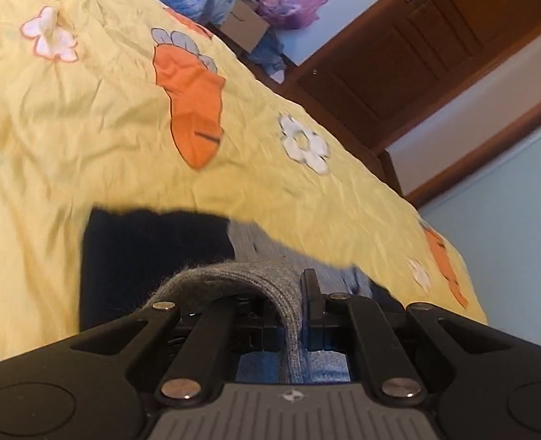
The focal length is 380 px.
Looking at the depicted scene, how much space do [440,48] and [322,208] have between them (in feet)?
7.086

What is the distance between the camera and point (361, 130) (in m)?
2.512

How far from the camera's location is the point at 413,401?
0.057m

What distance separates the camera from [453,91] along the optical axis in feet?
7.425

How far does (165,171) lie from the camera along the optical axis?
294 millimetres

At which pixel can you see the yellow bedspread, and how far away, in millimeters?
(22,135), 202 millimeters

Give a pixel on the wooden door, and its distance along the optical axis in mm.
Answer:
(458,30), 1919 mm

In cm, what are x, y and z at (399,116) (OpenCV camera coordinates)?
(89.4, -71.2, 243.0)

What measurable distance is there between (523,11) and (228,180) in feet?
8.365

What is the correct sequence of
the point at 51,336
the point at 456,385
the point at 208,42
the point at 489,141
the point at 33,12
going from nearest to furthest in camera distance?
1. the point at 456,385
2. the point at 51,336
3. the point at 33,12
4. the point at 208,42
5. the point at 489,141

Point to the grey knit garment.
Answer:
(283,296)

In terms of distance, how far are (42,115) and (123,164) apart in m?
0.072

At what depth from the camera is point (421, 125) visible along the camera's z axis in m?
2.457

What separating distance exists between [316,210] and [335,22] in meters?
1.951

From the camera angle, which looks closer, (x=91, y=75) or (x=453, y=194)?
(x=91, y=75)

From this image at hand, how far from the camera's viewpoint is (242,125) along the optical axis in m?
0.404

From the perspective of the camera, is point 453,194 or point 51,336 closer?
point 51,336

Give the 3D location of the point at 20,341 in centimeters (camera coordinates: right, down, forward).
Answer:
(-12.9, 6.5, 15.6)

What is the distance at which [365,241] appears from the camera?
484mm

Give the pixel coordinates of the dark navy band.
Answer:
(147, 251)

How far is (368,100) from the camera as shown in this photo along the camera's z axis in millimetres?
2334
